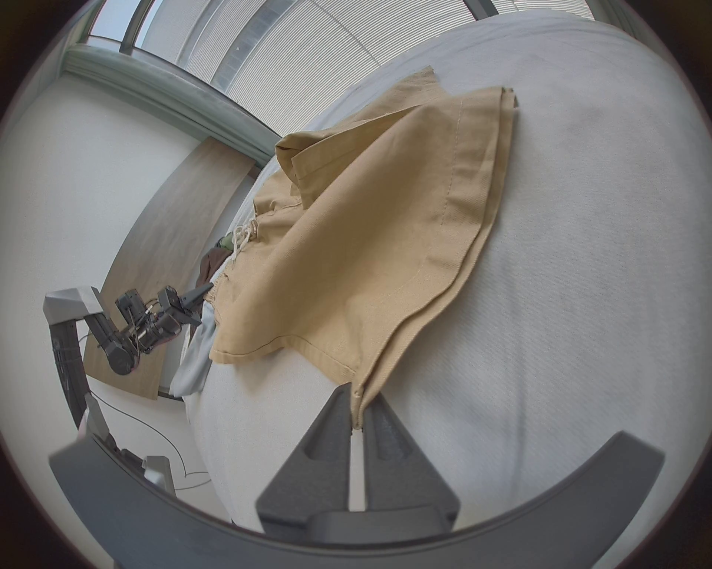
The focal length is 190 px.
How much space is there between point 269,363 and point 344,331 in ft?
0.332

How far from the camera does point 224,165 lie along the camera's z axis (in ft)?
3.130

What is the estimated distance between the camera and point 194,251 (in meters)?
0.787

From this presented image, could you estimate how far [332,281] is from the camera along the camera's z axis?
0.125 meters

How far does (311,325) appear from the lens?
0.442ft

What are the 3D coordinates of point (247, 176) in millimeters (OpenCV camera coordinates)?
(-743, -750, 1104)

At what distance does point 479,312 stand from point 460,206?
5.8 centimetres

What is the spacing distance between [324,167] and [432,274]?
14.5 centimetres

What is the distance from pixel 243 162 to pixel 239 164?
3.7 cm

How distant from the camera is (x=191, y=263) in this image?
0.767 meters

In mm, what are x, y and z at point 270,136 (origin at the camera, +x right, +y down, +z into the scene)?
(-532, -935, 963)

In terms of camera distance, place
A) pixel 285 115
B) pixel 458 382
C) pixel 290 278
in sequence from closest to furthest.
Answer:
pixel 458 382, pixel 290 278, pixel 285 115

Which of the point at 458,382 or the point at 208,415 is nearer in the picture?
the point at 458,382

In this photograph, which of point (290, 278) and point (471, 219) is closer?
point (471, 219)

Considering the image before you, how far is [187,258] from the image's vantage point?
757mm

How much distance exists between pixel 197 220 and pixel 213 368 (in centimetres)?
92.3

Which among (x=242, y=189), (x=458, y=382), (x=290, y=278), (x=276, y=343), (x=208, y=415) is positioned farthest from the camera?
(x=242, y=189)

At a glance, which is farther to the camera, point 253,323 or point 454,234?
point 253,323

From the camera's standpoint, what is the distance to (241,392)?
0.186 meters

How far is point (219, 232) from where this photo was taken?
92.4cm

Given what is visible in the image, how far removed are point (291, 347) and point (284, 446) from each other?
0.079 meters

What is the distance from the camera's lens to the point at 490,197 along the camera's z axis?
0.283 feet

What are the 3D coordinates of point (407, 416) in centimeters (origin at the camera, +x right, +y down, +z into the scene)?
(2.4, 6.1, 7.7)
